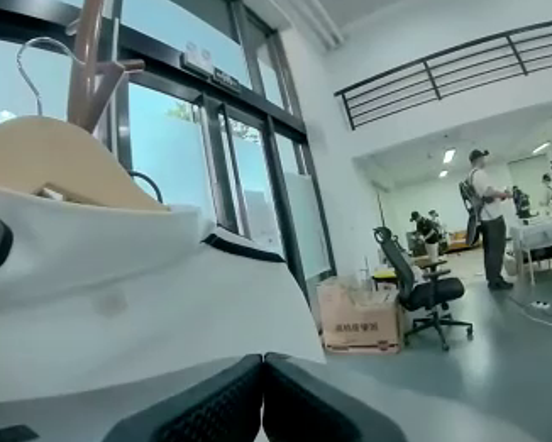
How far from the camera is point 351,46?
4.194 metres

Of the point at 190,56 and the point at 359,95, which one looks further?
the point at 359,95

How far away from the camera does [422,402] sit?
1.246 m

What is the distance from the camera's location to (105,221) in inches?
4.16

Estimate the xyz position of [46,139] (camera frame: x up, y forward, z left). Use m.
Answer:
(0.048, 0.114, 0.132)

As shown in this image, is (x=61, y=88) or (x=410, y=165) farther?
(x=410, y=165)

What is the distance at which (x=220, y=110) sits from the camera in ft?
6.511

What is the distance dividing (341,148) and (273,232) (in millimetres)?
2162

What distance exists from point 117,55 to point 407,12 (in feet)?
16.099

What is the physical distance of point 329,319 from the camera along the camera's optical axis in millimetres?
2353

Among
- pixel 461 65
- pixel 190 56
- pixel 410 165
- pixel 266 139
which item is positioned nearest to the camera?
pixel 190 56

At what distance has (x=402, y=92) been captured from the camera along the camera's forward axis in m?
3.830

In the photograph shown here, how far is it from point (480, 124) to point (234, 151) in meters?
3.961

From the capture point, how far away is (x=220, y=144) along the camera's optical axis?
1.909m

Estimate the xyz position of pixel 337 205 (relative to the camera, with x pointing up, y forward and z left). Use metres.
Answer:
(0.198, 3.256, -0.801)

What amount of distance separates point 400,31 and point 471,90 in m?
1.641

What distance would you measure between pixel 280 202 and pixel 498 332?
240.9 centimetres

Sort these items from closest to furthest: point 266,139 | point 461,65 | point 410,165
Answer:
point 266,139 → point 461,65 → point 410,165

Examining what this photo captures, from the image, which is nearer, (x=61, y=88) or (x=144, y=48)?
(x=61, y=88)

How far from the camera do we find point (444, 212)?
542.5 centimetres

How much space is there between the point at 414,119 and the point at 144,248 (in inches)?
180.34

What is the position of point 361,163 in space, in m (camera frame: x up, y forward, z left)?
(1.080, 4.609, -1.604)

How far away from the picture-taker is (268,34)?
3.508 metres
